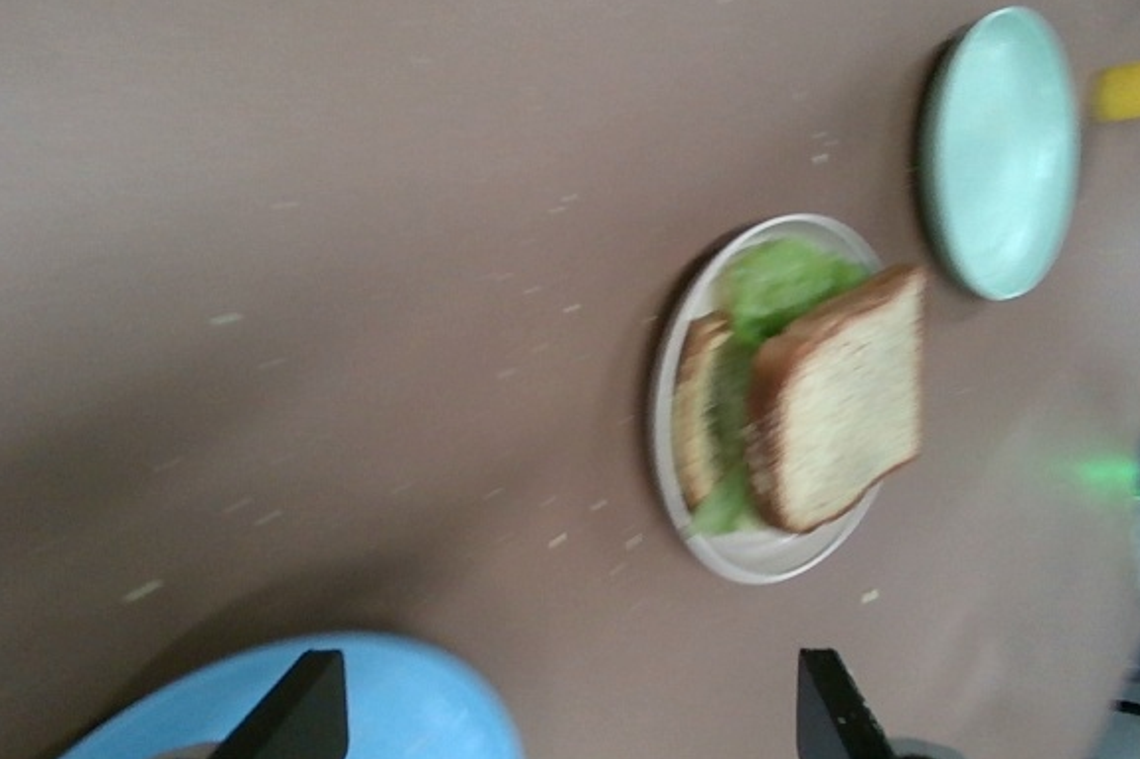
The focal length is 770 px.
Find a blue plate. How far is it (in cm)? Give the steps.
Position in the image: (1000, 115)
Opposite edges: (999, 10), (999, 299)
Apparent size = 299 - 10 = 289 px
Actual size: about 19.8 cm
Depth = focal length * actual size / apparent size = 770 * 19.8 / 289 = 52.8 cm
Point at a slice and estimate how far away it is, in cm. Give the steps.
Position in the image: (834, 396)
Opposite edges: (831, 519), (837, 298)
Apparent size = sqrt((837 - 831)^2 + (519 - 298)^2) = 221 px
Actual size: about 11.3 cm
Depth = focal length * actual size / apparent size = 770 * 11.3 / 221 = 39.4 cm
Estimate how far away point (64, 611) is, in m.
0.242
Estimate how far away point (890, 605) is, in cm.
54.6
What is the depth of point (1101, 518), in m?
0.791
